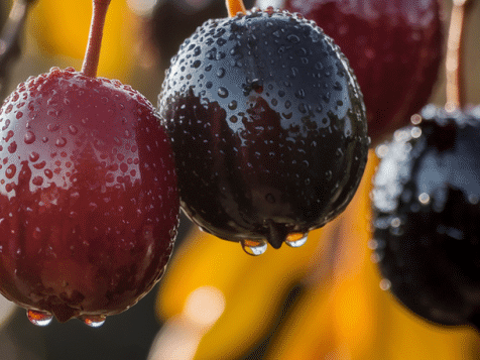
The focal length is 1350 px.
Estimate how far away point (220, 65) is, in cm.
7.7
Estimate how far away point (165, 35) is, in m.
0.11
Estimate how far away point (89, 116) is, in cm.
7.7
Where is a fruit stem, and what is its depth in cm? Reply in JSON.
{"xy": [467, 5], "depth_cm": 9.6}
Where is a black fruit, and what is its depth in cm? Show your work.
Pixel: (264, 126)
Opposite edges: (245, 14), (280, 244)
Apparent span = sqrt((280 - 245)^2 + (244 - 14)^2) = 233 px
True span: about 1.3 cm
Depth = focal length * true span / apparent span = 1350 * 1.3 / 233 = 7.5 cm
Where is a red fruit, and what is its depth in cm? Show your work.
Pixel: (73, 199)
Opposite edges: (69, 318), (78, 73)
Apparent span = sqrt((78 - 69)^2 + (318 - 73)^2) = 245 px
True span: about 1.4 cm
Depth = focal length * true span / apparent span = 1350 * 1.4 / 245 = 7.7 cm
